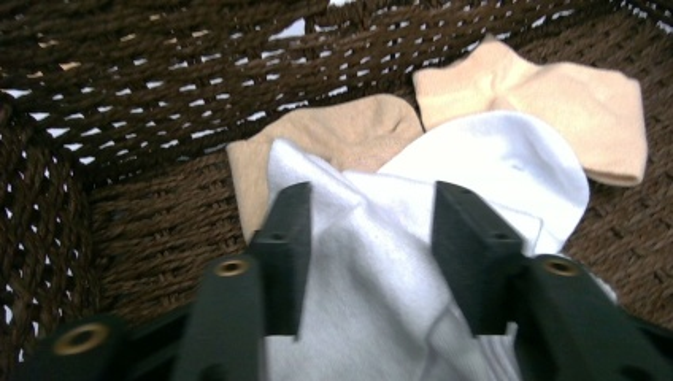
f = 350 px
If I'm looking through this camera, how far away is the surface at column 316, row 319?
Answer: I'd estimate 9.9 cm.
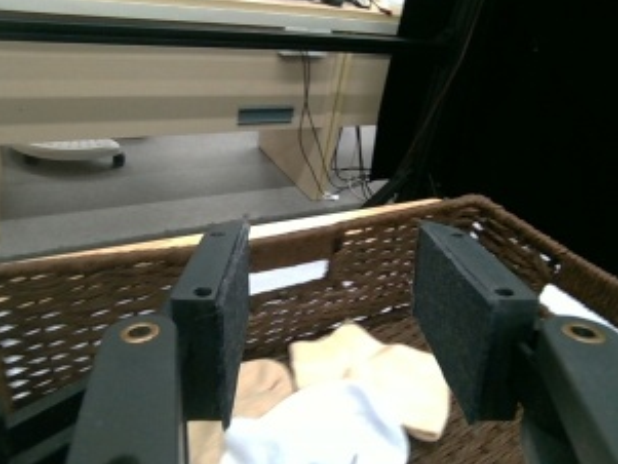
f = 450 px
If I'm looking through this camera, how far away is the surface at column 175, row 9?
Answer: I'd estimate 120.8 cm.
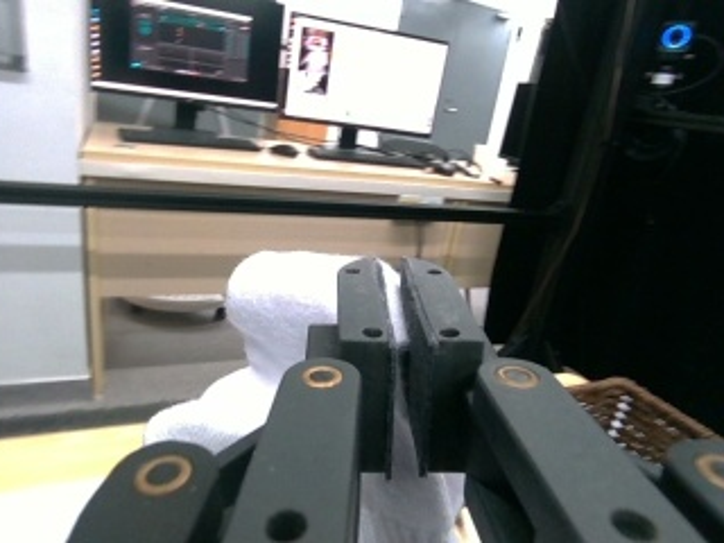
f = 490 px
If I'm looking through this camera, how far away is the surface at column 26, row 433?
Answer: I'd estimate 126.6 cm.
